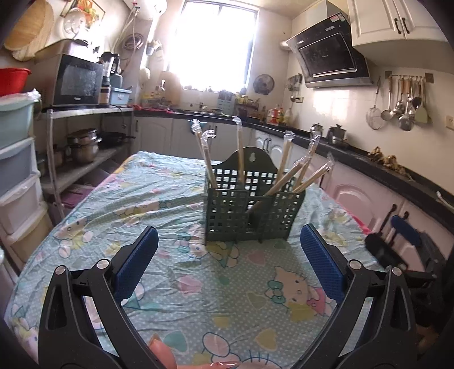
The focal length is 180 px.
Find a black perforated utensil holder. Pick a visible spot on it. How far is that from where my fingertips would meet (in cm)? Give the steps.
Where the fingertips would meet: at (226, 226), depth ~ 13.1 cm
Black perforated utensil holder: at (227, 220), depth ~ 28.5 cm
Ahead = object depth - fingertip depth = 28.5 - 13.1 = 15.4 cm
Right of the fingertips ~ 0.2 cm
Down from the fingertips ~ 3.1 cm
Total distance = sqrt(ahead**2 + right**2 + down**2) = sqrt(15.4**2 + 0.2**2 + 3.1**2) = 15.7 cm
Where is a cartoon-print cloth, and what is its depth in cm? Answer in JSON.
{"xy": [251, 303], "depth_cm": 18.8}
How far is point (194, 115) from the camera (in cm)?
160.6
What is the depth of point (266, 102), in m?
2.165
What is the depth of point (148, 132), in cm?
159.0
